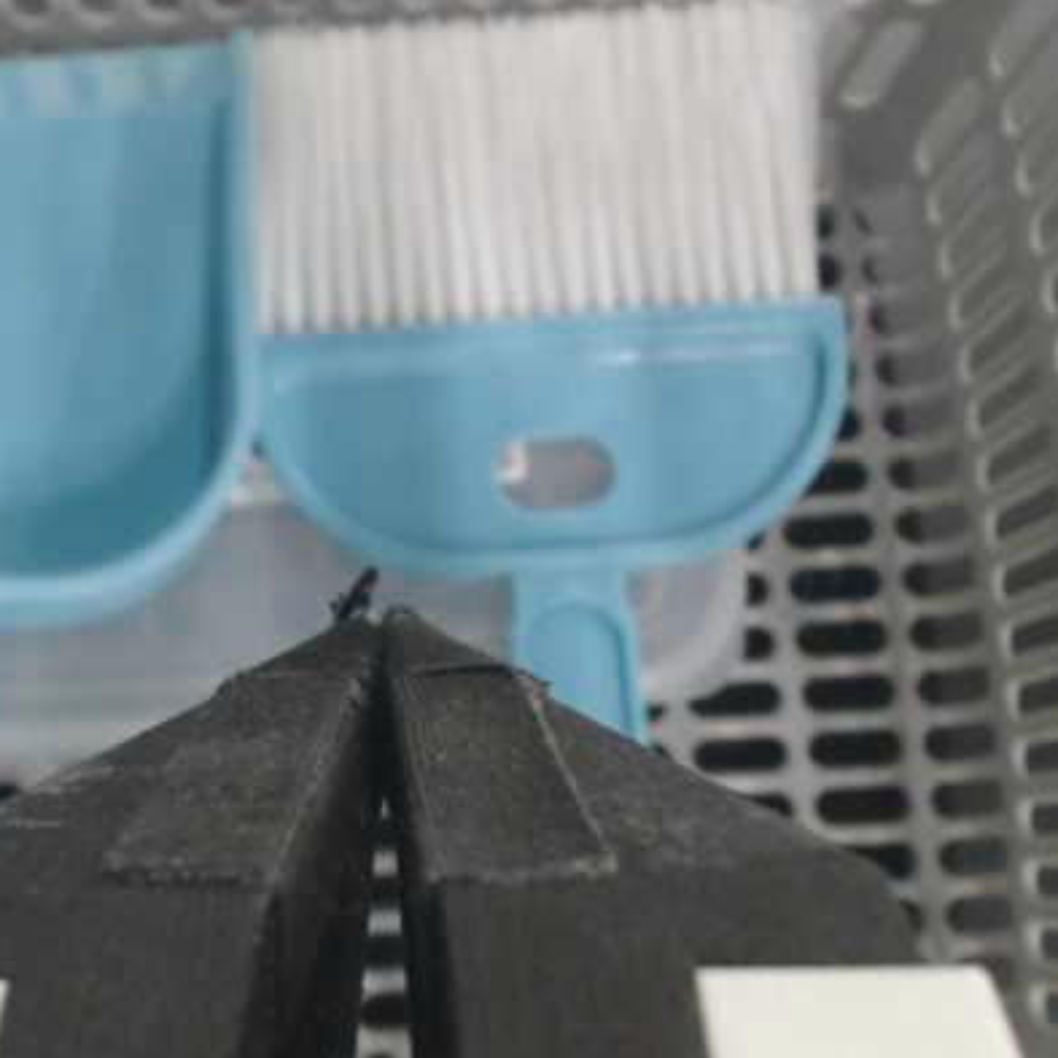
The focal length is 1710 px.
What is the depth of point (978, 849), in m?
0.42
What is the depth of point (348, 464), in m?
0.36
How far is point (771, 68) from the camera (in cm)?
39.3
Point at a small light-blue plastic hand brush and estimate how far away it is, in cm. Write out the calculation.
Position in the image: (539, 254)
Opposite edges: (270, 397), (844, 355)
Apparent span = √((844 − 270)² + (397 − 355)²) = 576 px
Actual span ≈ 12.5 cm
Depth = focal length × actual span / apparent span = 1710 × 12.5 / 576 = 37.1 cm
